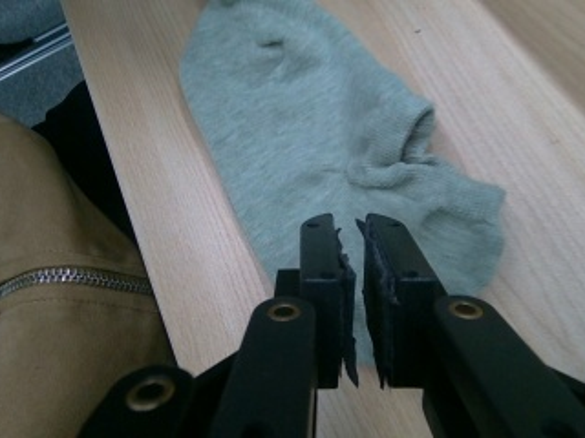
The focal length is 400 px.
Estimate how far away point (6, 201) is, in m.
0.184
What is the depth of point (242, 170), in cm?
16.2
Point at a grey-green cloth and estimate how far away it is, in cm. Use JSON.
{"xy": [315, 123], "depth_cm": 16.4}
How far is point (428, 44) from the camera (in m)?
0.167
